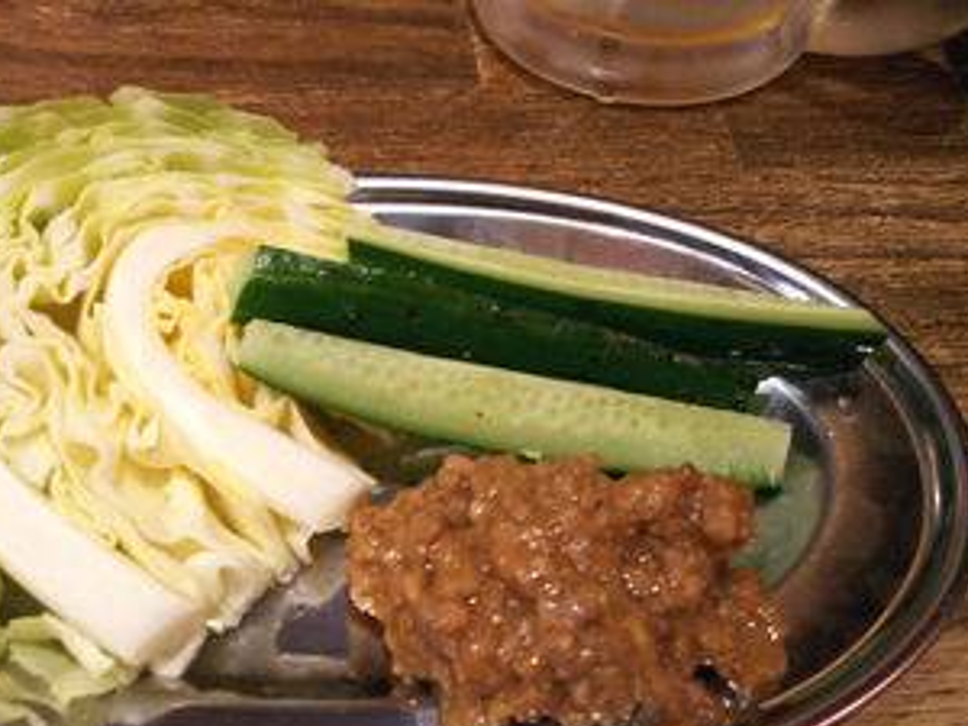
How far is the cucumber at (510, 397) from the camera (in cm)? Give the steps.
Edge pixels: (234, 356), (786, 464)
Actual span: about 10.7 cm
Span in pixels = sqrt((786 - 234)^2 + (464 - 356)^2) = 562 px
Focal length: about 1010 px
Depth = focal length * actual span / span in pixels = 1010 * 10.7 / 562 = 19.2 cm
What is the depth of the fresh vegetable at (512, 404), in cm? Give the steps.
Edge pixels: (234, 358), (786, 463)
Actual span: about 10.6 cm
Span in pixels = sqrt((786 - 234)^2 + (463 - 358)^2) = 562 px
Depth = focal length * actual span / span in pixels = 1010 * 10.6 / 562 = 19.0 cm
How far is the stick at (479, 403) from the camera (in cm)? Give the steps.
Edge pixels: (234, 358), (786, 466)
Actual span: about 10.7 cm
Span in pixels = sqrt((786 - 234)^2 + (466 - 358)^2) = 562 px
Depth = focal length * actual span / span in pixels = 1010 * 10.7 / 562 = 19.2 cm
